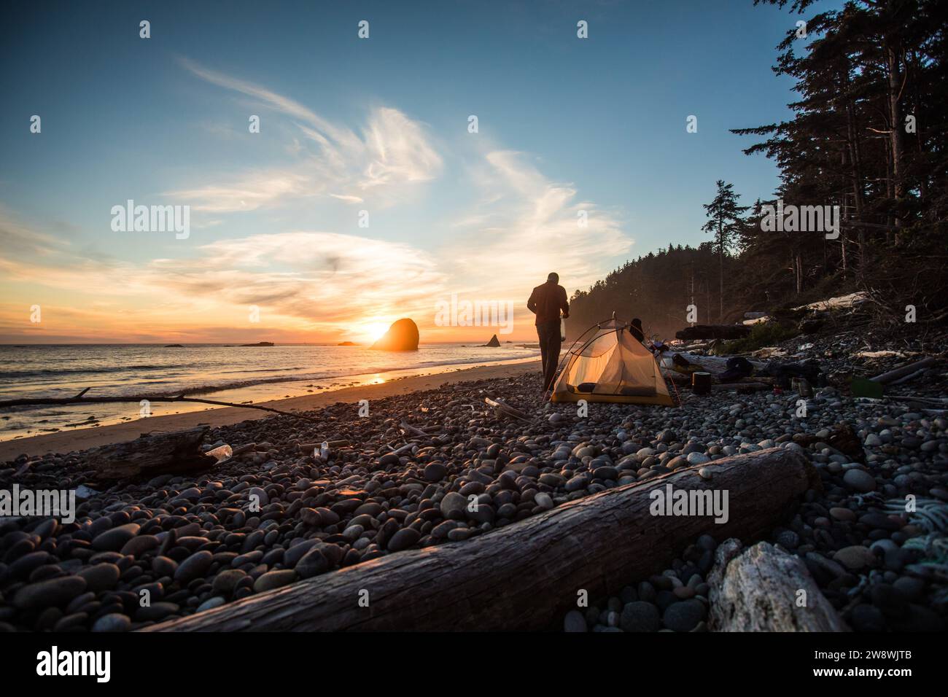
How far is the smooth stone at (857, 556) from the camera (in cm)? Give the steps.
Edges: (834, 560), (872, 551)
True size ≈ 24.5 cm
Apparent size = √((872 - 834)² + (560 - 551)²) = 39 px
Focal length ≈ 380 px
Depth = focal length · true size / apparent size = 380 · 24.5 / 39 = 238.7 cm
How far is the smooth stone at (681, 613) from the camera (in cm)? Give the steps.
Edges: (662, 615), (706, 615)
True size ≈ 26.1 cm
Apparent size = 706 - 662 = 44 px
Depth = focal length · true size / apparent size = 380 · 26.1 / 44 = 225.4 cm
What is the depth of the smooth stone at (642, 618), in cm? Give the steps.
Edges: (619, 617), (660, 617)
True size ≈ 24.6 cm
Apparent size = 660 - 619 = 41 px
Depth = focal length · true size / apparent size = 380 · 24.6 / 41 = 228.0 cm
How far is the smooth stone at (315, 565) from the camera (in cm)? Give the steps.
Edges: (294, 570), (328, 558)
True size ≈ 26.9 cm
Apparent size = √((328 - 294)² + (570 - 558)²) = 36 px
Depth = focal length · true size / apparent size = 380 · 26.9 / 36 = 283.9 cm
